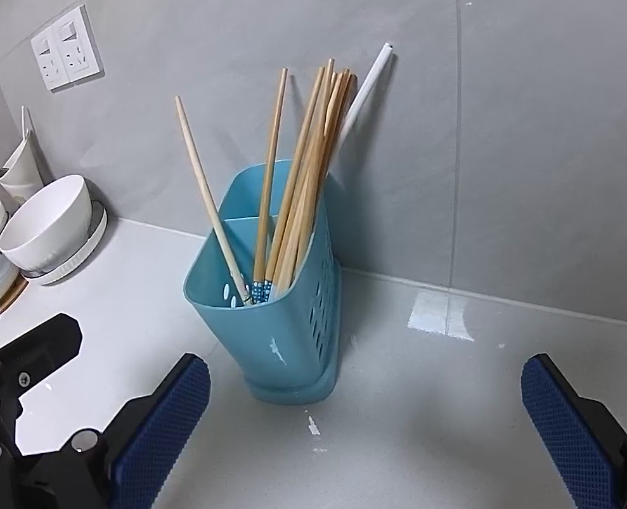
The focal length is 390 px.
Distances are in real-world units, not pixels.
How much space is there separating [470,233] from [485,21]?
0.172 m

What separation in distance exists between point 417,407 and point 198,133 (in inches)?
12.66

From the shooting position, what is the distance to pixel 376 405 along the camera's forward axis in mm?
295

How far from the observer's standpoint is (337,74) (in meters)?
0.252

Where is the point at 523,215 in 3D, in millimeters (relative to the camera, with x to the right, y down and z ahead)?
(158, -30, 263)

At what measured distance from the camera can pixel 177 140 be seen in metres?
0.386

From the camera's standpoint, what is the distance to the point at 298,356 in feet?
0.873

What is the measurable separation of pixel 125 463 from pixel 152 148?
41.3 centimetres

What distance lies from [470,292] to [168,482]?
325 mm

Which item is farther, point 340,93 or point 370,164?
point 370,164

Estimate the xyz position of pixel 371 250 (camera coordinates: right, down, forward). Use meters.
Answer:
(0.055, -0.004, 0.369)

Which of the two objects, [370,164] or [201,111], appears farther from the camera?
[201,111]

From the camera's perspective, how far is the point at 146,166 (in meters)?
0.445

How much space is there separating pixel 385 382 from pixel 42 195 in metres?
0.614

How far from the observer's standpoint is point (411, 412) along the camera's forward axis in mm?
284

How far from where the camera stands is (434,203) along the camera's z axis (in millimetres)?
297

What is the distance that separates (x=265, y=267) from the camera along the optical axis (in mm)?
288

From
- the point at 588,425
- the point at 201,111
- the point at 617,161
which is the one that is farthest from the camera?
the point at 201,111

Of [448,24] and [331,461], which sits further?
[331,461]

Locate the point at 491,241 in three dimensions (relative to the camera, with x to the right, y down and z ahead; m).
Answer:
(0.145, -0.011, 0.297)

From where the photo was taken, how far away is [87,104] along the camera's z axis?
41.7cm

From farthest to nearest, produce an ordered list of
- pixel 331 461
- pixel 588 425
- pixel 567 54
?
pixel 331 461, pixel 567 54, pixel 588 425

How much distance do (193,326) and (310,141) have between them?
0.785 feet
